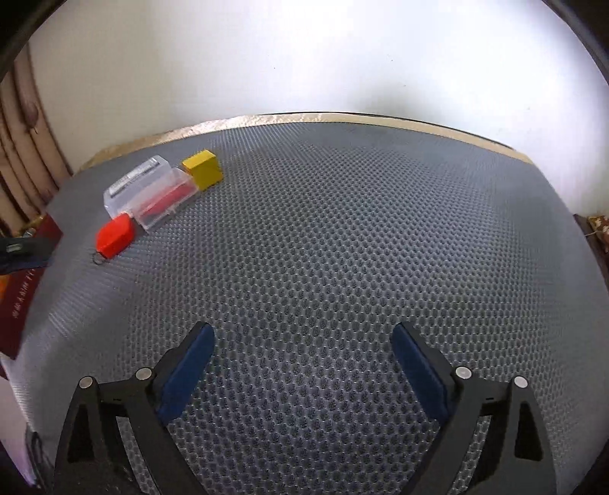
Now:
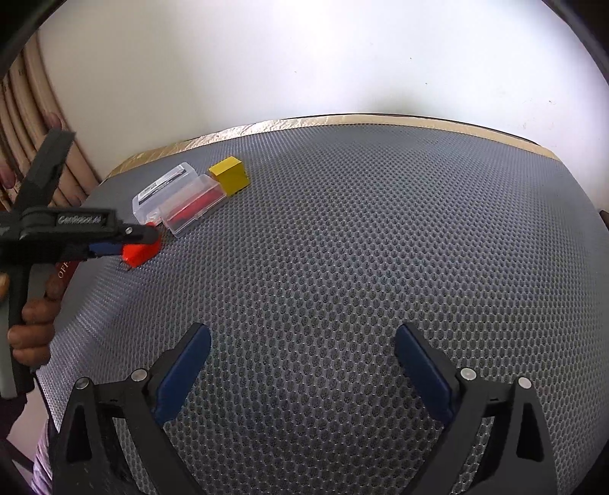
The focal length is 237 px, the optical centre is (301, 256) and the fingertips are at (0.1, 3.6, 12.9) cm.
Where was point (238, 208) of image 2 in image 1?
[211, 203]
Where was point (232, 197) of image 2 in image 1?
[204, 192]
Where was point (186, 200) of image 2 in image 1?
[158, 194]
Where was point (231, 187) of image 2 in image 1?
[203, 182]
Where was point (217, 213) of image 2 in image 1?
[189, 208]
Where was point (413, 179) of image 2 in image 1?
[391, 179]
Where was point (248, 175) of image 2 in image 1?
[222, 169]
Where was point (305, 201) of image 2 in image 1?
[279, 197]
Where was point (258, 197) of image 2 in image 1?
[231, 192]
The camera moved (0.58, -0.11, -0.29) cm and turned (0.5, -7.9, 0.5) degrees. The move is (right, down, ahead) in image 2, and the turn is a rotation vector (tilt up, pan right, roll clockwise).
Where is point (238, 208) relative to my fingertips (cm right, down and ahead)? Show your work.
Same point in image 1: (211, 203)
Lens distortion: small
Corrected for the turn = (211, 203) rotated by (-0.5, 7.9, -0.5) degrees = (246, 208)
Parallax in x = 246 − 238 = 8 px, too small to triangulate
Estimated depth ≈ 24.5 cm
Right of the camera ≈ -6.8 cm
Down from the camera ≈ -5.2 cm
Offset = (right, down, depth) − fingertips = (-6.8, -5.2, 24.5) − (0.1, 3.6, 12.9) = (-6.9, -8.8, 11.6) cm
Between the fingers? no
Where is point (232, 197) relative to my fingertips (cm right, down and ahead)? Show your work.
Same point in image 1: (204, 192)
Lens distortion: small
Corrected for the turn = (204, 192) rotated by (-0.5, 7.9, -0.5) degrees = (240, 198)
Parallax in x = 240 − 232 = 8 px, too small to triangulate
Estimated depth ≈ 26.2 cm
Right of the camera ≈ -8.1 cm
Down from the camera ≈ -6.8 cm
Offset = (right, down, depth) − fingertips = (-8.1, -6.8, 26.2) − (0.1, 3.6, 12.9) = (-8.2, -10.4, 13.3) cm
Between the fingers? no
